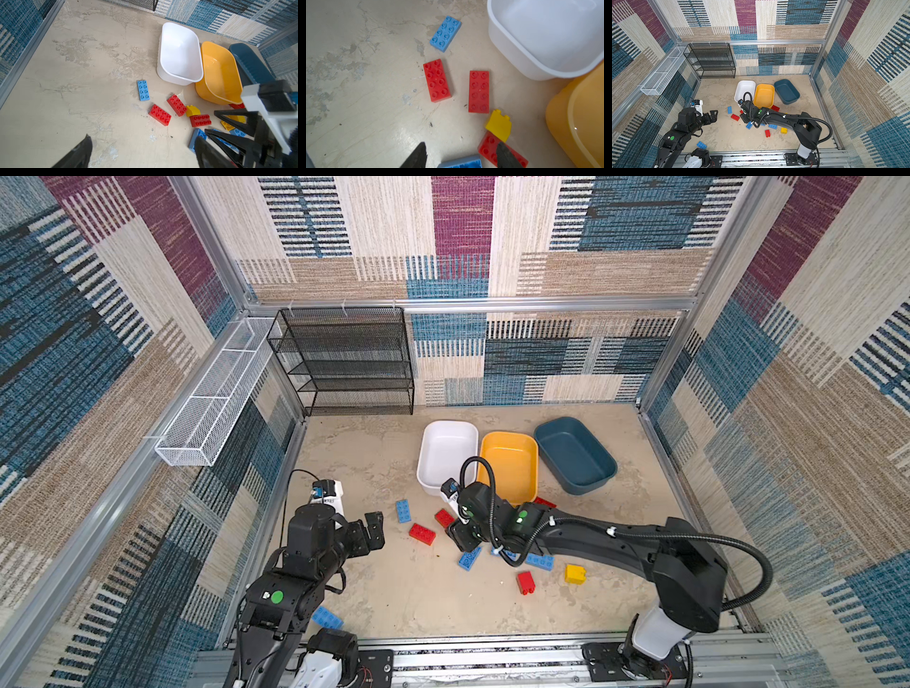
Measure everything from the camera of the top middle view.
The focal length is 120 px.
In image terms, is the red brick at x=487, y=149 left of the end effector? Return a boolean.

False

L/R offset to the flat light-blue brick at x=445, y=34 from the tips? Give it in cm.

Left by 2.8 centimeters

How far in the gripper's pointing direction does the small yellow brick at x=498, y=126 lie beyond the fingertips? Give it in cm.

Roughly 6.1 centimeters

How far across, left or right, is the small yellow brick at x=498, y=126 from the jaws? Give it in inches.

Right by 2.1 inches

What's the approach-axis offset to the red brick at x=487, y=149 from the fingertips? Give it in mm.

Roughly 51 millimeters

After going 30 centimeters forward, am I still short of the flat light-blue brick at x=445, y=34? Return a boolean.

False

